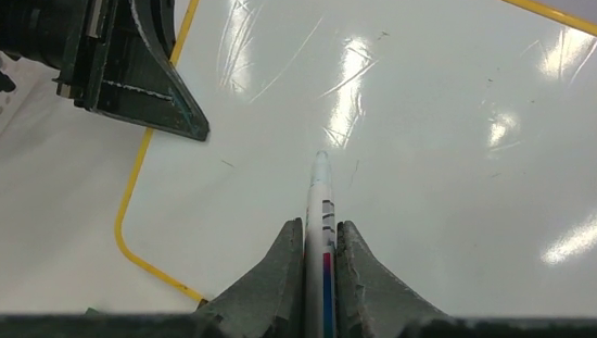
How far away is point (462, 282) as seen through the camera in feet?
0.925

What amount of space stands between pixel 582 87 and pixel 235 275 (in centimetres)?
25.5

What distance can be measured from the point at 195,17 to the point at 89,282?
0.761 ft

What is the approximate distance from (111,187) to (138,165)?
105 millimetres

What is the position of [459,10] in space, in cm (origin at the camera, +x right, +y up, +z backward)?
(9.1, 8.9, -26.0)

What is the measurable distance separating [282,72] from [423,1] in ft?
0.319

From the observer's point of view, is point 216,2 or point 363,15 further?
point 216,2

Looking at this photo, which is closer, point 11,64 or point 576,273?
point 576,273

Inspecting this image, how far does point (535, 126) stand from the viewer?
0.828 ft

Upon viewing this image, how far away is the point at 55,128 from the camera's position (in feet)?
1.612

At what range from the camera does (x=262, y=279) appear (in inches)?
3.76

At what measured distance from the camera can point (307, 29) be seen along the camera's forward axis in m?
0.296

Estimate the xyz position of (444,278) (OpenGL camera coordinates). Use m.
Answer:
(0.091, -0.068, -0.287)

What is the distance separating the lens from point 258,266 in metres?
0.103

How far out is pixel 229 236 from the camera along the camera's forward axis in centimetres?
34.3

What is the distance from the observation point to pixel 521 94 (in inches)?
9.96

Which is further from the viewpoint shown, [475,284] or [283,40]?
[283,40]

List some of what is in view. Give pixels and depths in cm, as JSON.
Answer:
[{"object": "green-tipped marker", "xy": [319, 191], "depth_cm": 16.8}]
